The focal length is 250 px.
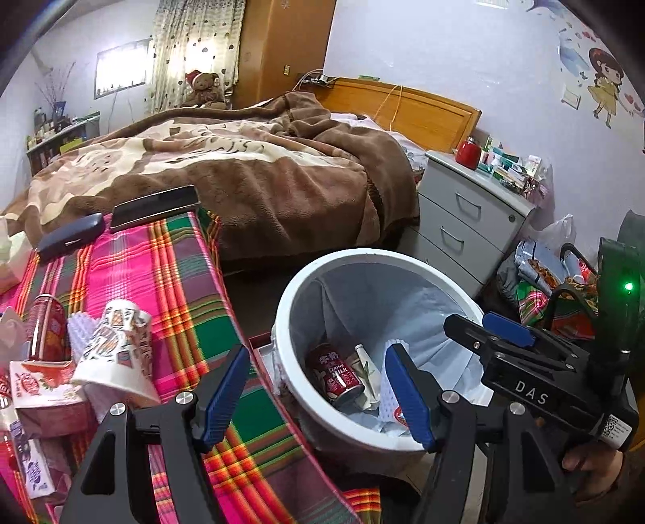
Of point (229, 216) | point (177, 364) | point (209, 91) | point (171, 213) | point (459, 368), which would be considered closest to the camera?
point (177, 364)

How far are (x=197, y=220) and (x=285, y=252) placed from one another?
0.341 m

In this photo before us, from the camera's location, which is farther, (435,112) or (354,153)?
(435,112)

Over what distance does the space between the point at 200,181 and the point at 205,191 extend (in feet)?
0.094

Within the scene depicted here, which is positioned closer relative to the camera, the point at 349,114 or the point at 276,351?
the point at 276,351

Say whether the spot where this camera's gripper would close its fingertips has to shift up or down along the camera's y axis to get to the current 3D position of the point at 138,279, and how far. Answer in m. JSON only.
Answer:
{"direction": "up", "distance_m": 0.040}

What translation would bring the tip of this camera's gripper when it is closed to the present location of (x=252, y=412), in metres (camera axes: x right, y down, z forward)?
(-0.049, 0.060, 0.030)

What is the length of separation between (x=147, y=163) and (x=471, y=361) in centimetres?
96.0

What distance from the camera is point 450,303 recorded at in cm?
29.0

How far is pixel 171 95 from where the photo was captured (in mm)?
1532

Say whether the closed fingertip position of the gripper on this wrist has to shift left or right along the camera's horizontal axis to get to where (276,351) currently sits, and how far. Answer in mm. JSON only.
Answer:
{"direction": "left", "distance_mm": 36}

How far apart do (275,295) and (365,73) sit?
5.250 feet

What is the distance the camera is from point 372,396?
30.7cm

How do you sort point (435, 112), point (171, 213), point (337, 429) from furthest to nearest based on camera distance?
point (435, 112), point (171, 213), point (337, 429)

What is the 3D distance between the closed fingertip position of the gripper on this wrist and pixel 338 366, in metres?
0.207

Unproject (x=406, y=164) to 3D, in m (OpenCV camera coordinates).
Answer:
(0.291, -0.401, 0.732)

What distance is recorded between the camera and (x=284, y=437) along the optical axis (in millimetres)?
152

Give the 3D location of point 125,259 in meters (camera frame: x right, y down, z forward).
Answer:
(-0.246, -0.030, 0.243)

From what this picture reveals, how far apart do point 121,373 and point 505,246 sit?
862mm

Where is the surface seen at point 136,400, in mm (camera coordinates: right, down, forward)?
(-128, 81, 124)

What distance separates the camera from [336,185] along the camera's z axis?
2.254 ft

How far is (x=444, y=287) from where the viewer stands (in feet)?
0.963

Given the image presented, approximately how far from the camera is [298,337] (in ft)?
0.923

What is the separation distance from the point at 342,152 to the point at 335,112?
2.774 ft

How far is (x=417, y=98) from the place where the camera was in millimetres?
951

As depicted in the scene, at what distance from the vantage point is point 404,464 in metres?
0.196

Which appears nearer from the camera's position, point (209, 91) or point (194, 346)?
point (194, 346)
